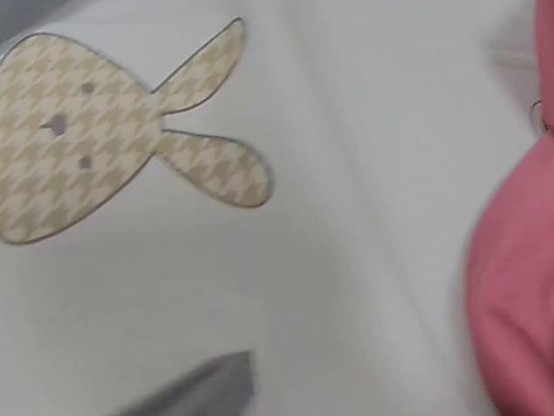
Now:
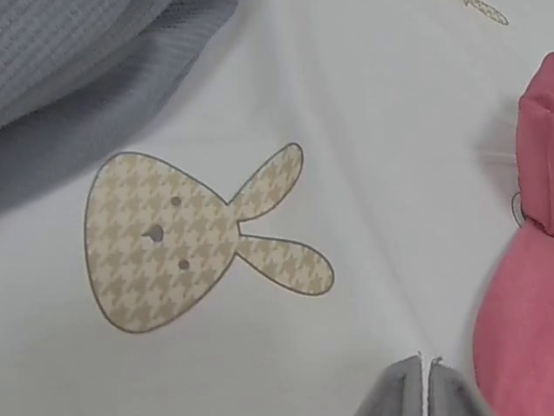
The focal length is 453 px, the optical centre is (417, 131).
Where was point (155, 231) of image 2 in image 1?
[57, 122]
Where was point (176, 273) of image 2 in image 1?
[75, 172]
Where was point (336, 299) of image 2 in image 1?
[276, 214]
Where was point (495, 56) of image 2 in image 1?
out of view
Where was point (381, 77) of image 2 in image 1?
out of view
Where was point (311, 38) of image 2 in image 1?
out of view
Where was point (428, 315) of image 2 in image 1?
[405, 243]
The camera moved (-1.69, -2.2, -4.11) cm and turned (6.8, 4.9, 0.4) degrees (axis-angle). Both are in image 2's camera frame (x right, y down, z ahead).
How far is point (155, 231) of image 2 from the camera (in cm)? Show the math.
Match in image 1: (57, 122)
Lens distortion: too large to triangulate
Depth ≈ 12.8 cm
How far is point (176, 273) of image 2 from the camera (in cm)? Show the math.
Match in image 1: (75, 172)
Lens distortion: too large to triangulate
Depth ≈ 12.5 cm
